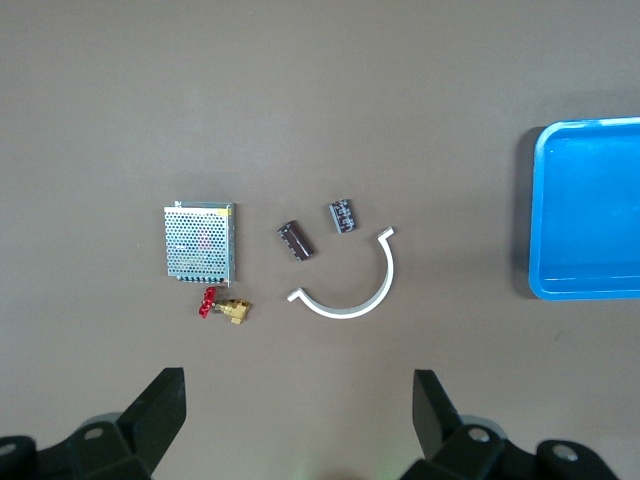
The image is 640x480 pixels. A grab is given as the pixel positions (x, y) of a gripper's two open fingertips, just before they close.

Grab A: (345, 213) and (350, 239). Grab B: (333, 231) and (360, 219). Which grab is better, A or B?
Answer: B

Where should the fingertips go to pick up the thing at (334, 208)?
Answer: [[328, 220], [357, 209]]

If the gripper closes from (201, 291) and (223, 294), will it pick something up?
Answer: Yes

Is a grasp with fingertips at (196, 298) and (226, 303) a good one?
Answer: Yes

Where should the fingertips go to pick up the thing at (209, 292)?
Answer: [[200, 296], [222, 301]]

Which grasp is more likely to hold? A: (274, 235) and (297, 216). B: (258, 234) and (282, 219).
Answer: A

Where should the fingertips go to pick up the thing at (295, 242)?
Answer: [[284, 248], [308, 232]]

